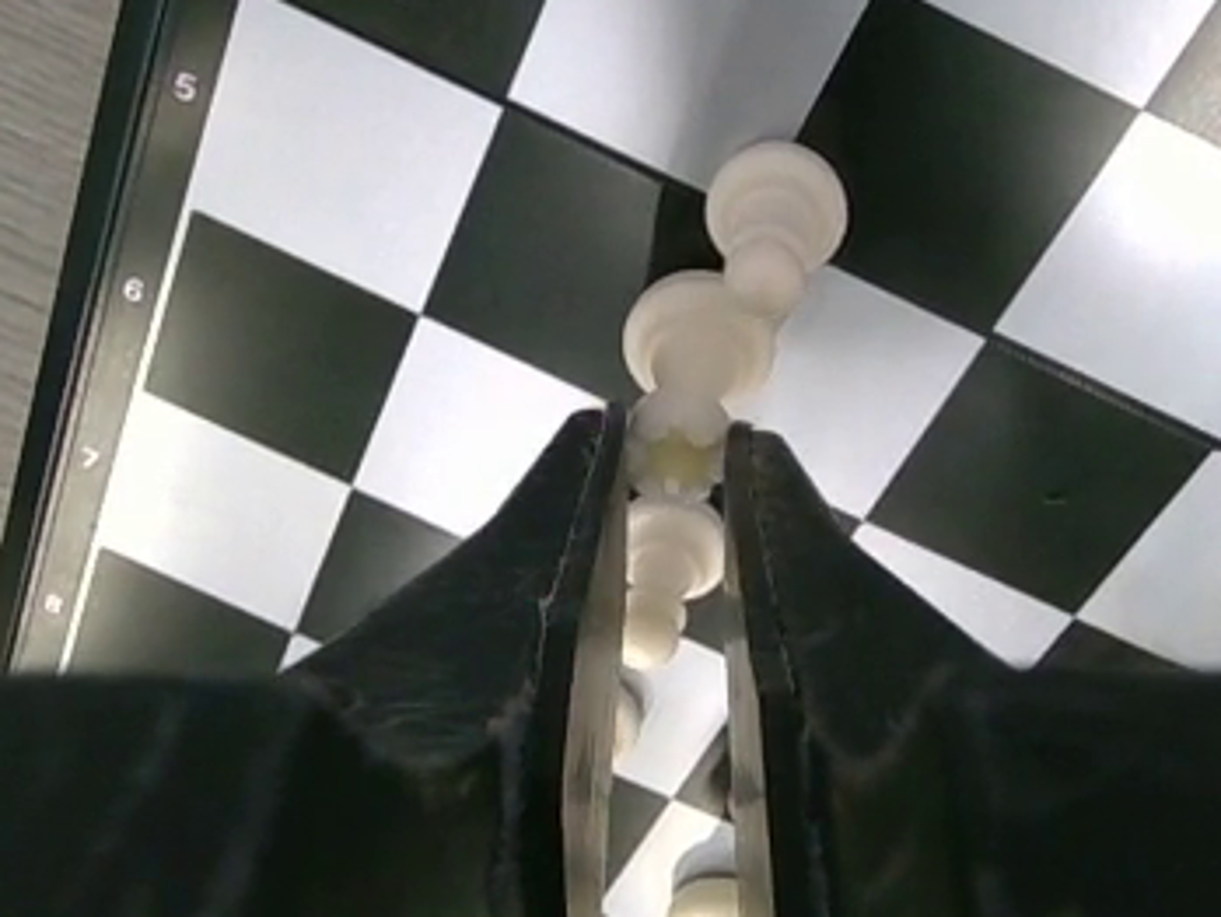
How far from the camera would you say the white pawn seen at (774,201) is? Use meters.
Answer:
I'd estimate 0.151 meters.
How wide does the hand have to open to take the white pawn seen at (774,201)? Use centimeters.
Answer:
Best guess: 1.6 centimeters.
